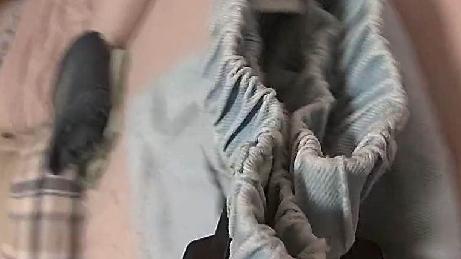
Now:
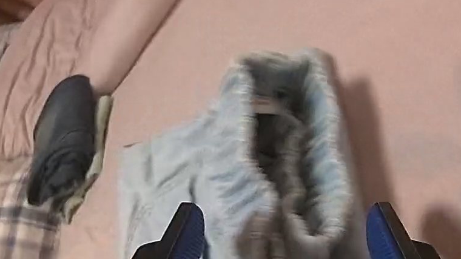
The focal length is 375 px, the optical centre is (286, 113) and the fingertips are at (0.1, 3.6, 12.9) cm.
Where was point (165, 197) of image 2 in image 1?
[180, 144]
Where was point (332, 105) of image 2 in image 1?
out of view
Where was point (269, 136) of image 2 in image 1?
[294, 41]
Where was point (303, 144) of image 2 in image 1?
[337, 43]
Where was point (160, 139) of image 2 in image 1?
[169, 77]
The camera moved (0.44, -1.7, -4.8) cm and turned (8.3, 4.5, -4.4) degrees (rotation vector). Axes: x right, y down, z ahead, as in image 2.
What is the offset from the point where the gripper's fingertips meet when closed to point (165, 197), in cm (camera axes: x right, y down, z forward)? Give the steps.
Same point in image 1: (180, 144)
Lens distortion: too large to triangulate
Depth ~ 21.6 cm
Right of the camera ~ -7.4 cm
Down from the camera ~ 5.1 cm
From the fingertips = (right, down, depth) - fingertips = (-7.4, 5.1, 21.6) - (0.1, 3.6, 12.9) = (-7.5, 1.5, 8.7) cm
Would closing now pinch that exact spot? no
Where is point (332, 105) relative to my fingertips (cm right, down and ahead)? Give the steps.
Same point in image 1: out of view, so can't triangulate
Depth ~ 16.9 cm
Right of the camera = (x - centre x) * depth / focal length = (332 - 286) * 16.9 / 375 = 2.1 cm
Down from the camera = (y - centre y) * depth / focal length = (105 - 113) * 16.9 / 375 = -0.4 cm
From the fingertips = (right, down, depth) - fingertips = (2.1, -0.4, 16.9) - (0.1, 3.6, 12.9) = (2.0, -4.0, 4.0) cm
Would closing now pinch that exact spot? no
